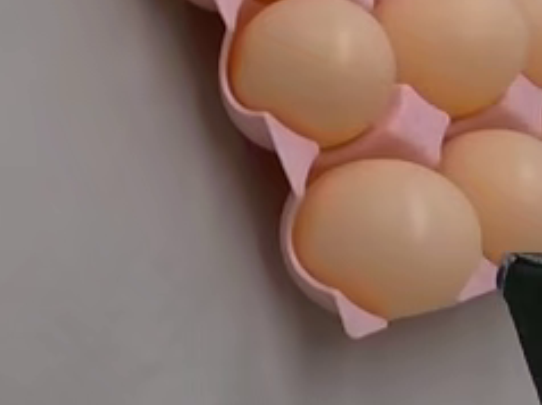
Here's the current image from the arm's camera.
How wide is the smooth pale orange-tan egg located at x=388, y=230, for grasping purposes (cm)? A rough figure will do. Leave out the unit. 4
